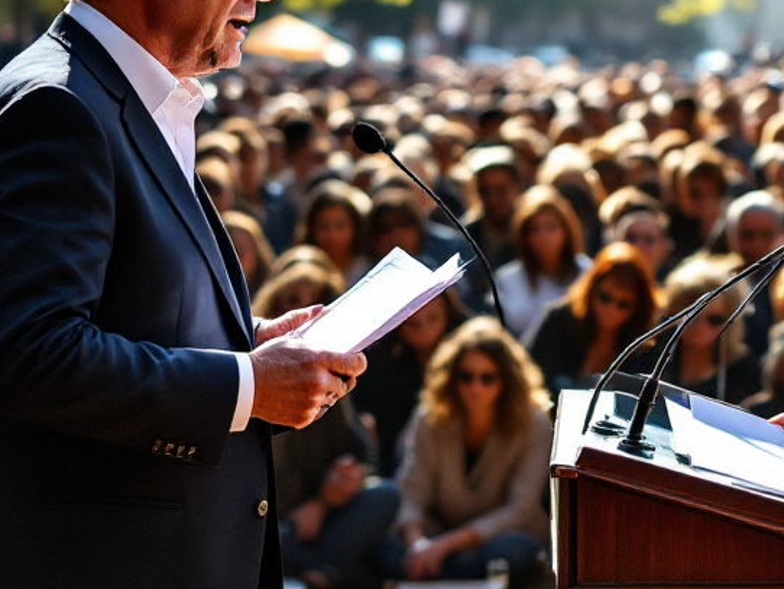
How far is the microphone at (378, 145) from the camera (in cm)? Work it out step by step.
Edge pixels: (353, 127), (504, 311)
Real size parallel to the image plane ~ 39.4 cm
Size in pixels = sqrt((504 - 353)**2 + (311 - 127)**2) = 238 px
Focal length ~ 2070 px
Distance from the camera = focal length * real size / size in pixels = 2070 * 39.4 / 238 = 342.7 cm
